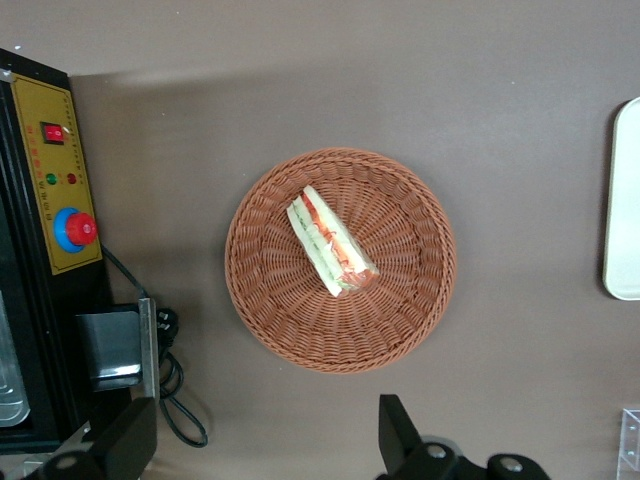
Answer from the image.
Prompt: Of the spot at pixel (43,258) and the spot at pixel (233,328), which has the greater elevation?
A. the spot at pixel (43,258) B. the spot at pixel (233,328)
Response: A

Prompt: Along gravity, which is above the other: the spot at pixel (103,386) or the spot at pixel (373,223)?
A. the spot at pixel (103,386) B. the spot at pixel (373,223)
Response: A

